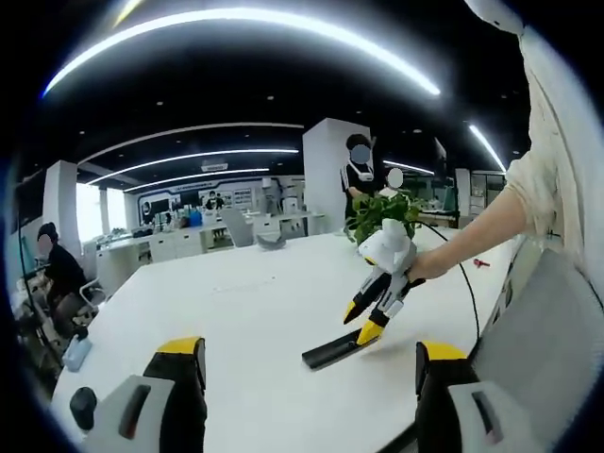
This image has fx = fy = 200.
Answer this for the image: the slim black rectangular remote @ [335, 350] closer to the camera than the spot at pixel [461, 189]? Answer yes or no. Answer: Yes
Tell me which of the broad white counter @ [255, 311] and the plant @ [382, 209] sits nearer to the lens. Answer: The broad white counter
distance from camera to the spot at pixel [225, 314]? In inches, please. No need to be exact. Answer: 18 in
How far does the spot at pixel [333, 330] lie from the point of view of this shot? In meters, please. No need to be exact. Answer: 0.38 m
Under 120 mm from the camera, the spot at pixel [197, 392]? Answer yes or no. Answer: Yes
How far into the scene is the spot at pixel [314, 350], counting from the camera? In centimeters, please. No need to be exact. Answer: 31 cm
